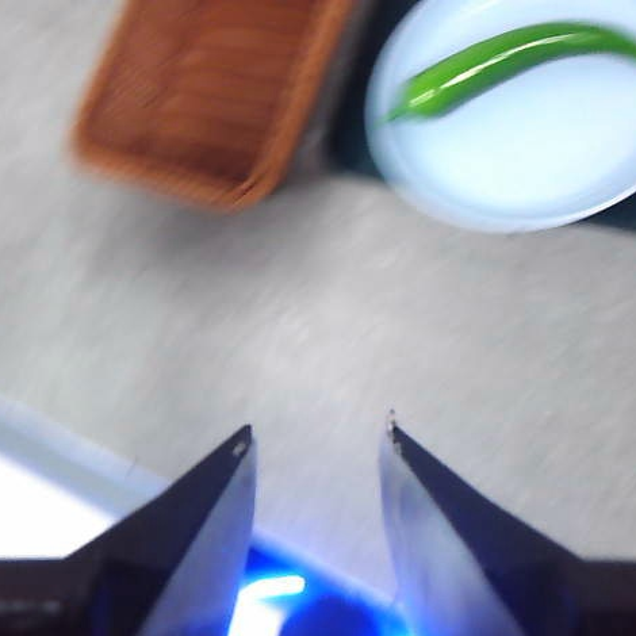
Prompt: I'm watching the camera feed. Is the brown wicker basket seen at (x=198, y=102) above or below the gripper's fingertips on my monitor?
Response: Above

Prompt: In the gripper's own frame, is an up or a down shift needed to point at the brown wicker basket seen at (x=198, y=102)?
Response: Up

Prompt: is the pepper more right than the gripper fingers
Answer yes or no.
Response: Yes

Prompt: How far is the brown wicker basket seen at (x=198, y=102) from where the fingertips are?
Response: 44.0 centimetres

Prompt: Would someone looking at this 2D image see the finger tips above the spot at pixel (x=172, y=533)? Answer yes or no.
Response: Yes

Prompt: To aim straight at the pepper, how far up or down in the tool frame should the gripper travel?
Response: Up: 9.0 centimetres

